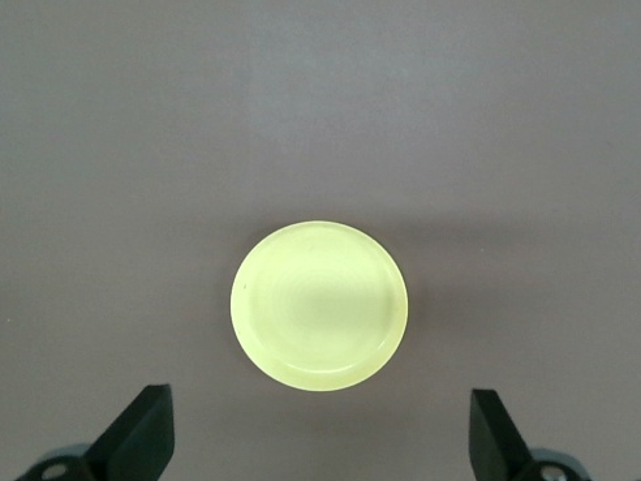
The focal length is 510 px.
### Give me the range from the camera to the spot at (226, 129).
A: 27 centimetres
B: 14 centimetres
C: 99 centimetres
D: 52 centimetres
D

### What's the depth of the spot at (289, 91) in this frame?
A: 105 centimetres
B: 51 centimetres
B

### For this image, determine the depth of the spot at (637, 467).
A: 56 centimetres
B: 121 centimetres
C: 12 centimetres
D: 26 centimetres
A

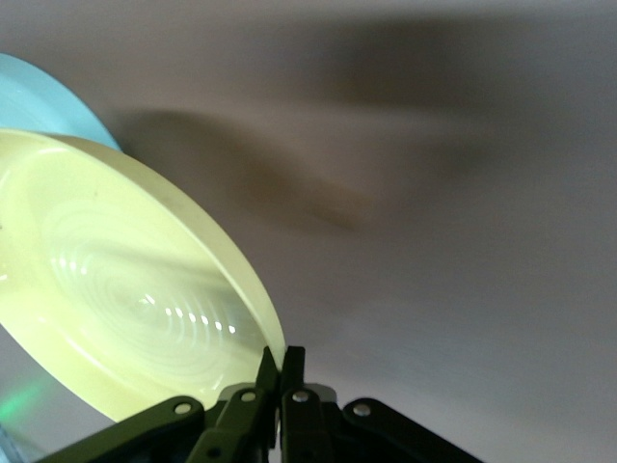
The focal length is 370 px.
### Give me the range from the camera to the spot at (399, 239).
A: 20 centimetres
B: 5 centimetres
C: 10 centimetres
D: 2 centimetres
A

### What's the depth of the spot at (448, 376) in this frame?
A: 14 centimetres
B: 24 centimetres
B

### For this image, determine the depth of the spot at (345, 109).
A: 25 centimetres
B: 18 centimetres
B

